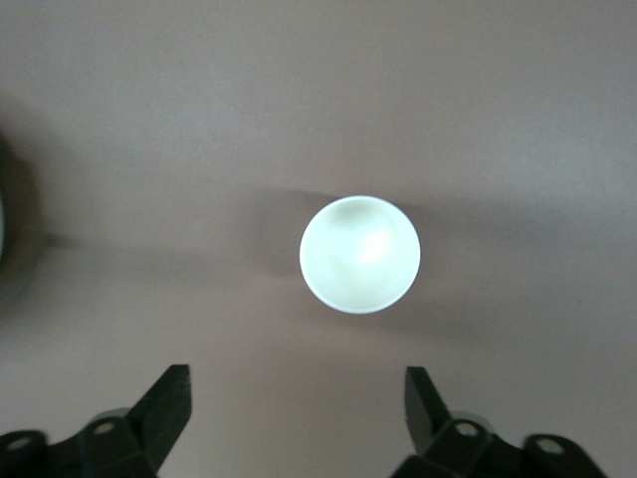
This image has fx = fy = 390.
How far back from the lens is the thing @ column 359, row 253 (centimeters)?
30.6

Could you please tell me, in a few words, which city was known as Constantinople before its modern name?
Istanbul

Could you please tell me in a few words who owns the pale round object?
Sorry, the photo can't show that.

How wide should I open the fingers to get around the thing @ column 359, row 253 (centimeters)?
7.8

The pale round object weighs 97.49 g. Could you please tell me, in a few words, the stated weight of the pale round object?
97.49 g

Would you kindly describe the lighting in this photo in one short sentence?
The lighting is dim and uneven, with soft shadows on the surface.

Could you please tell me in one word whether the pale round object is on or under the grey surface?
On

